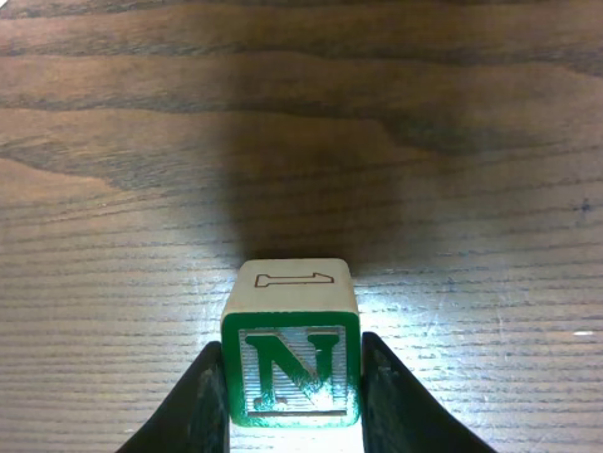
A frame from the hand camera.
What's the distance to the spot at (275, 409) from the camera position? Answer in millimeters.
94
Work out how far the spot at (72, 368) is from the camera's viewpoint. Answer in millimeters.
134
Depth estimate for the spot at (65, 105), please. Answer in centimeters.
11.2
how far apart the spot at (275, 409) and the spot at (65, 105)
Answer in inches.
3.9
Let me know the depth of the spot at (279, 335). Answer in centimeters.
9.0
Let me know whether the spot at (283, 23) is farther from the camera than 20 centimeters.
No
